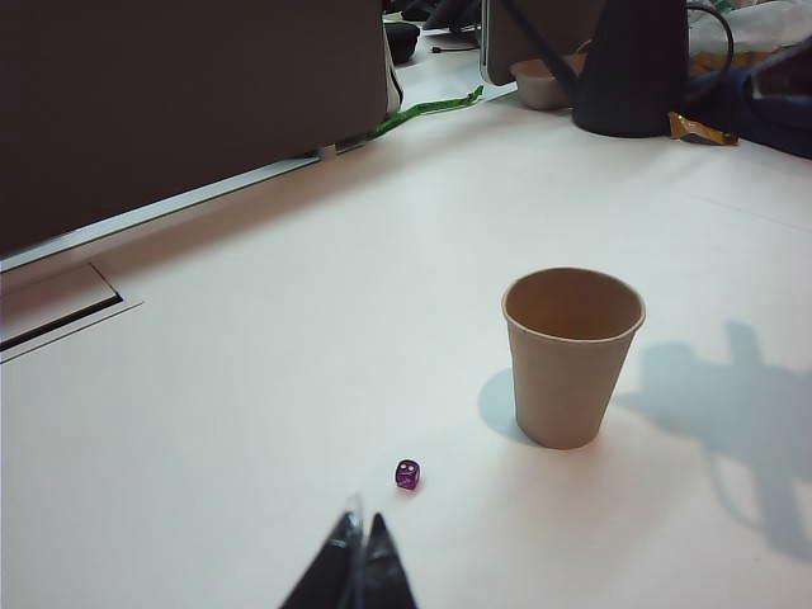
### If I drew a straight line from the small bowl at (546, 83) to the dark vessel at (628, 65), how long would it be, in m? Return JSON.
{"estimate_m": 0.140}

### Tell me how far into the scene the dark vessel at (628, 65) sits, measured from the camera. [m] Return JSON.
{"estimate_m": 0.733}

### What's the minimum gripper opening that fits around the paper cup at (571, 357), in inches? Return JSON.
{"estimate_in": 2.6}

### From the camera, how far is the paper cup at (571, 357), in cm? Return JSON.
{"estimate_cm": 29.7}

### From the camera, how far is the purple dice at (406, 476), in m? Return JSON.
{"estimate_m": 0.332}

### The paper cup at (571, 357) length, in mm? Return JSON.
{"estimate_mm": 108}

